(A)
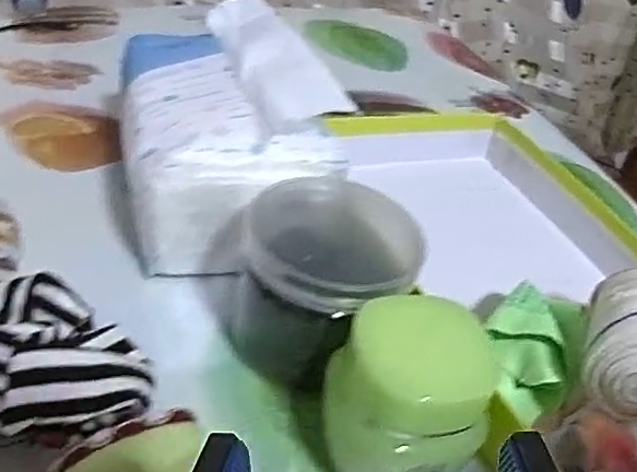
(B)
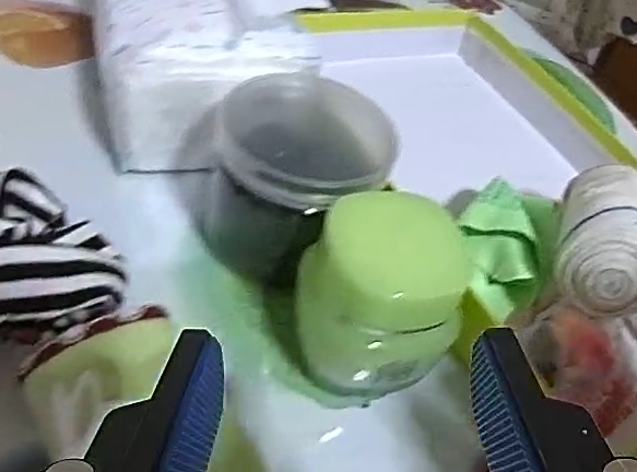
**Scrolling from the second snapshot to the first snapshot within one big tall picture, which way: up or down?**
Up.

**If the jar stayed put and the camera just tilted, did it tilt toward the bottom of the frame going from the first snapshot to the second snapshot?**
Yes.

